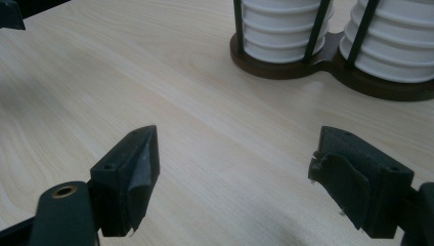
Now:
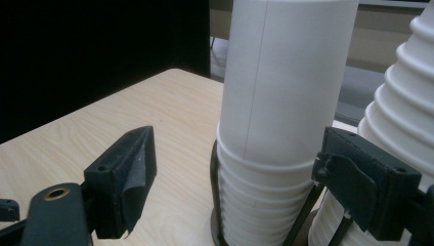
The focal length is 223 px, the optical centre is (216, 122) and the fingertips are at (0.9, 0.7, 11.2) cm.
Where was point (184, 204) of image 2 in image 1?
[201, 42]
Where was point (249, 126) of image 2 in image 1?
out of view
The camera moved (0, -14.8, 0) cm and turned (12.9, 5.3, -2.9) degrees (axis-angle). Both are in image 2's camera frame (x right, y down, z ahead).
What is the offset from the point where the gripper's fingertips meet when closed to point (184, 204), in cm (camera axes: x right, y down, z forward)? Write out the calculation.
Same point in image 1: (201, 42)
Lens distortion: small
Corrected for the turn = (201, 42) rotated by (-12.9, -5.3, 2.9) degrees = (184, 94)
Shift in y = 94 - 204 = -110 px
Pixels from centre = 94 - 122 = -28 px
Depth = (focal length × move down - pixels from centre × move ahead) / shift = (223 × (-14.8) - (-28) × 0) / (-110) = (-3300.4 - 0) / (-110) = -3300.4 / (-110) = 30.0 cm
Right of the camera = (x - centre x) × depth / focal length = (184 - 216) × 30.0 / 223 = -4.3 cm
Down from the camera = (y - centre y) × depth / focal length = (204 - 122) × 30.0 / 223 = 11.0 cm
From the fingertips = (right, down, depth) - fingertips = (-4.3, 11.0, 30.0) - (0.9, 0.7, 11.2) = (-5.2, 10.3, 18.8) cm
Would the fingertips close on that exact spot? no
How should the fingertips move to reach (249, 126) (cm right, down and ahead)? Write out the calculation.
Same point in image 1: out of view, so can't triangulate
Depth by eye ≈ 14.8 cm
Right of the camera = (x - centre x) × depth / focal length = (249 - 216) × 14.8 / 223 = 2.2 cm
Down from the camera = (y - centre y) × depth / focal length = (126 - 122) × 14.8 / 223 = 0.3 cm
From the fingertips = (right, down, depth) - fingertips = (2.2, 0.3, 14.8) - (0.9, 0.7, 11.2) = (1.3, -0.4, 3.6) cm
Would the fingertips close on that exact spot? no
